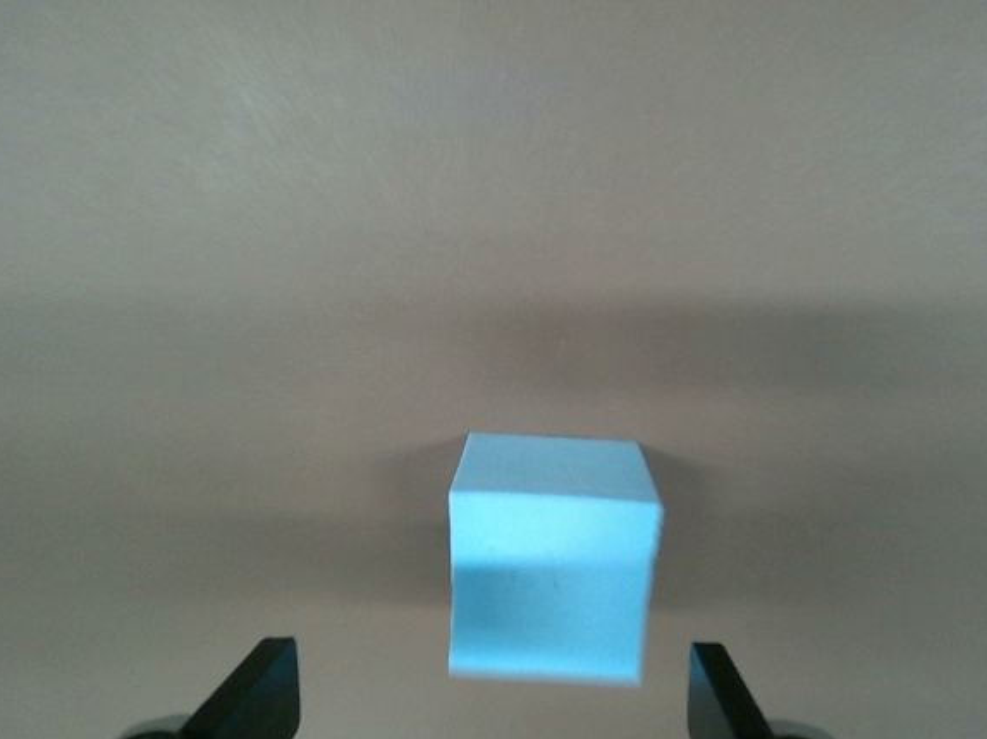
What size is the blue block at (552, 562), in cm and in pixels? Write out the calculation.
Real size ≈ 8.0 cm
Edge pixels: (546, 679), (560, 439)
Size in pixels = √((560 - 546)² + (679 - 439)²) = 240 px
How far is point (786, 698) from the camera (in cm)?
27.8
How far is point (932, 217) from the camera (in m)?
0.223
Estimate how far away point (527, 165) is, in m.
0.219
